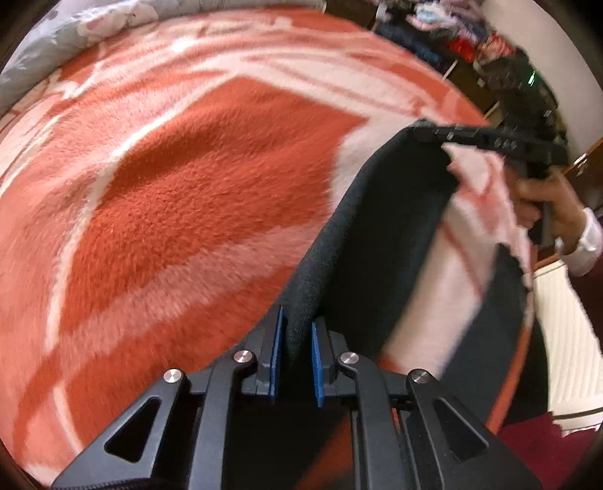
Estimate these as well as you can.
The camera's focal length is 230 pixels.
Question: Tell me which of point [168, 238] and point [459, 296] sits nearer to the lens.
Answer: Point [168, 238], by the look of it.

Question: please estimate depth for point [256, 257]
Answer: Estimated at 0.161 m.

Question: Say whether point [165, 288] is located less than 0.1 m from the camera that shot this. Return a boolean.
Answer: false

Question: Tell me how far into the scene point [459, 339] sits, measured from the camera.
Answer: Maybe 0.174 m.

Question: Estimate the camera's range to point [270, 157].
Answer: 0.193 m from the camera.

